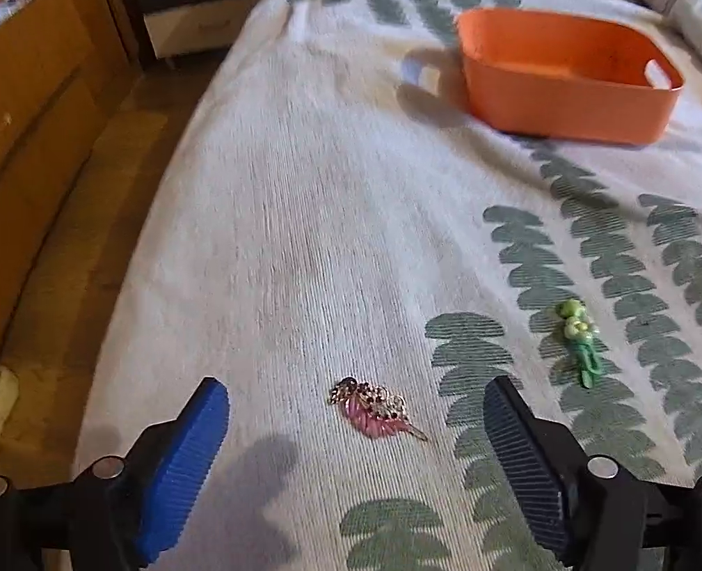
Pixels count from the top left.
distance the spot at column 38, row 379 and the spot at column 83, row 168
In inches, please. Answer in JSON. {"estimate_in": 24.7}
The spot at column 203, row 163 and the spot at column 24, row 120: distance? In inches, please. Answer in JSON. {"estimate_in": 23.7}
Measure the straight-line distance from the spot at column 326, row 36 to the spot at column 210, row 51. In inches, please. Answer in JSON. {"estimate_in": 43.3}
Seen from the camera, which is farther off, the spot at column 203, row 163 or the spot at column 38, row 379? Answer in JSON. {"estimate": "spot at column 38, row 379"}
